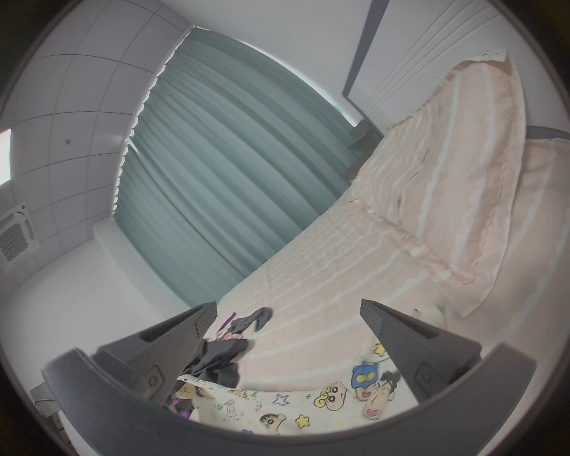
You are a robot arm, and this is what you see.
Input: How far back from the lens is point 280,229, in meters? Number only.
Output: 1.4
Input: How far back from the lens is point 212,189, in meters? Number only.
Output: 1.4
Input: How far back from the lens is point 399,207, in meters? Number only.
Output: 0.3
Input: How far back from the lens is point 191,294, in meters? Number only.
Output: 2.1
Input: How far back from the lens is point 296,118, in meters? Number only.
Output: 1.1
Input: How far back from the lens is point 194,259, in meters? Number only.
Output: 1.8
Input: Give me the direct distance from point 191,294 to point 399,207. Give it in meters. Number only.
Output: 2.7
